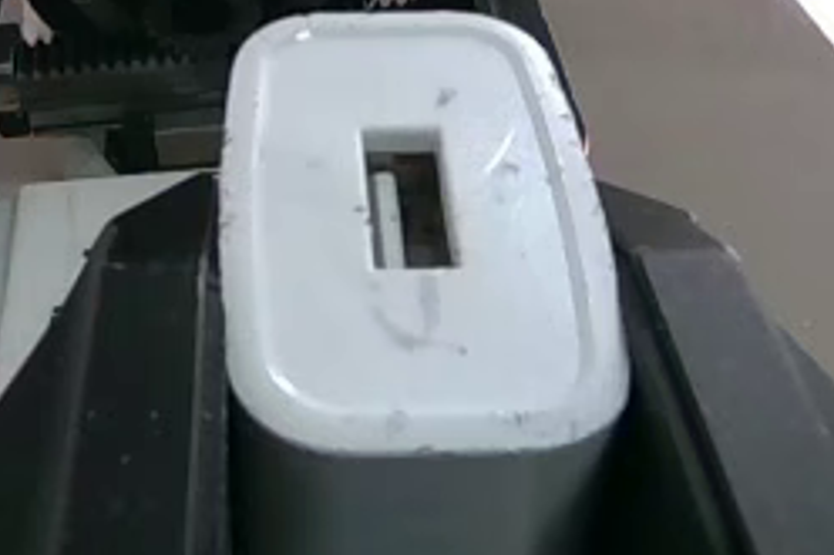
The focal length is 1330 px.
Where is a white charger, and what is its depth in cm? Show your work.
Location: (422, 284)
Opposite edges: (238, 421), (621, 410)
Apparent span = sqrt((621 - 238)^2 + (421 - 410)^2) = 383 px
Real span: about 2.1 cm
Distance from the camera = focal length * real span / apparent span = 1330 * 2.1 / 383 = 7.3 cm
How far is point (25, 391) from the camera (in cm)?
7.4
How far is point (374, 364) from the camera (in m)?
0.072
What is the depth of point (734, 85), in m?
0.231
